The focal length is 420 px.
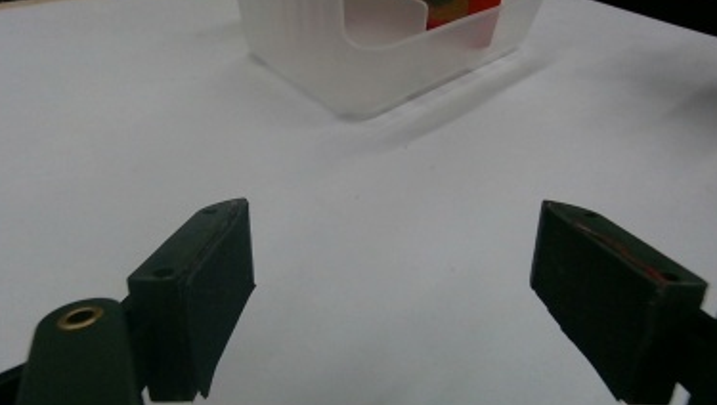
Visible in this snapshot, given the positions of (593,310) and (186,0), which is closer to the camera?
(593,310)

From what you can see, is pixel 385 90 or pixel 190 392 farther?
pixel 385 90

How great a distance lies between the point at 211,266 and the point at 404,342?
4.21 inches

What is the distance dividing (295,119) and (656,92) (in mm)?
293

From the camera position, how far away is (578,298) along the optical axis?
83 mm

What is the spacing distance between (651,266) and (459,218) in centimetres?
14.4

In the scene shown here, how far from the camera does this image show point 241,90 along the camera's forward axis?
282mm

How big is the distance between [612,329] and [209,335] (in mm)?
73

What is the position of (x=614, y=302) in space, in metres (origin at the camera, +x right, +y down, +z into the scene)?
(0.046, 0.018, 0.074)

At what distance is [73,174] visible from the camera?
0.211 metres

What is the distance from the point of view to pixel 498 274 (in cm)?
19.1

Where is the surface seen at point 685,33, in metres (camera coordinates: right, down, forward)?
(0.347, -0.180, 0.441)

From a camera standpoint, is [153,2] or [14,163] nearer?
[14,163]

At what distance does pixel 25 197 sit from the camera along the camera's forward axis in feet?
0.648

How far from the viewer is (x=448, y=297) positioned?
180 mm

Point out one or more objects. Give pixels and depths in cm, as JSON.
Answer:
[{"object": "container", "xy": [331, 79], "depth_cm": 25.1}]

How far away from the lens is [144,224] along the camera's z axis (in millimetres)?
193

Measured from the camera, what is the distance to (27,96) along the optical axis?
0.255 metres
